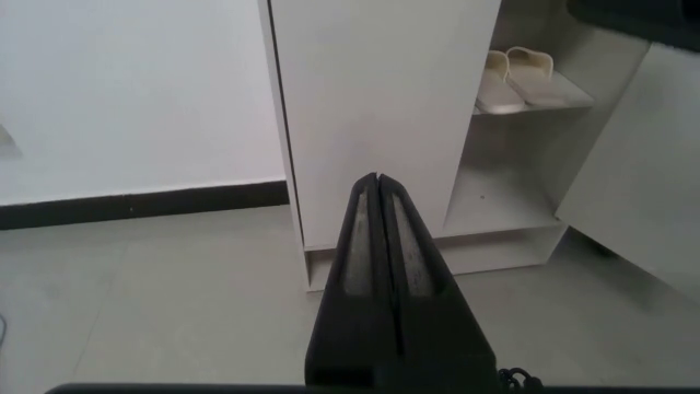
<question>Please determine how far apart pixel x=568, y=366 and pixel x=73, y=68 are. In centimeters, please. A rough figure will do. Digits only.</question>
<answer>110</answer>
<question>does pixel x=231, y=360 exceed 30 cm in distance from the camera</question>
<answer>Yes</answer>
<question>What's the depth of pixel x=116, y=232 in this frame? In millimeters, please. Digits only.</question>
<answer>893</answer>
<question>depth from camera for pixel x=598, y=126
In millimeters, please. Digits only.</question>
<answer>615</answer>
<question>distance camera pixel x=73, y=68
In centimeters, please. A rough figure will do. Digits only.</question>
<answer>67</answer>
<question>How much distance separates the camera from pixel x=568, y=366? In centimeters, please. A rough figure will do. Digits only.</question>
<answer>69</answer>
